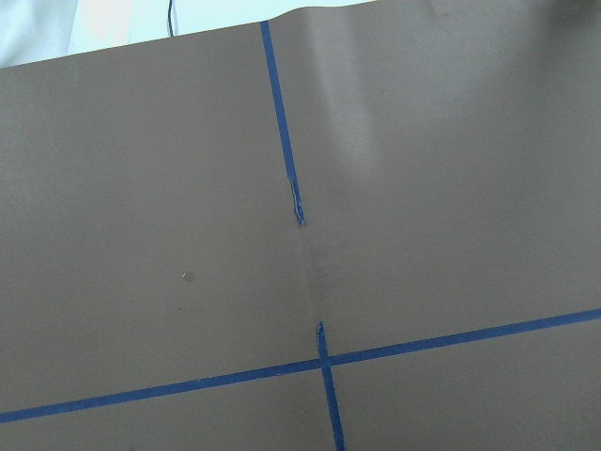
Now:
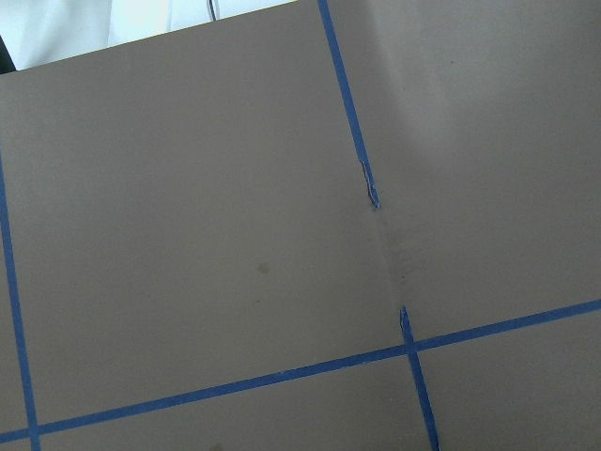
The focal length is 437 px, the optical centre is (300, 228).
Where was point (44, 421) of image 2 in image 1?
out of view
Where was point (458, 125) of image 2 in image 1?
[385, 150]
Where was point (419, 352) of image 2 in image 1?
[332, 367]
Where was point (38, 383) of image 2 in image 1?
out of view
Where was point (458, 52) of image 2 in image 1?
[390, 81]
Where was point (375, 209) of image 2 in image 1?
[299, 225]
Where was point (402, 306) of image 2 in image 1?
[319, 321]
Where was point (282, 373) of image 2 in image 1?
[198, 381]
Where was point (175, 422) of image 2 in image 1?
[90, 424]
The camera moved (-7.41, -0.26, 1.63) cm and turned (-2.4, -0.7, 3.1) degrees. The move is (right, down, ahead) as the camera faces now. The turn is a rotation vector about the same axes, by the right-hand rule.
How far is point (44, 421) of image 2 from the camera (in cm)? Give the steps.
Same point in image 1: out of view, so can't triangulate
Estimated depth ≈ 45.6 cm
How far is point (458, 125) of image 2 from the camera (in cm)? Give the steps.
Same point in image 1: (385, 150)
Lens distortion: small
Corrected for the turn = (385, 150) rotated by (2.4, 0.7, -3.1) degrees = (386, 126)
Shift in x = 386 − 458 = -72 px
Pixels from centre = 386 − 300 = 86 px
Depth = (focal length × move right − pixels from centre × move ahead) ÷ shift = (437 × (-7.41) − 86 × 1.63) ÷ (-72) = (-3238.17 − 140.18) ÷ (-72) = -3378.35 ÷ (-72) = 46.9 cm
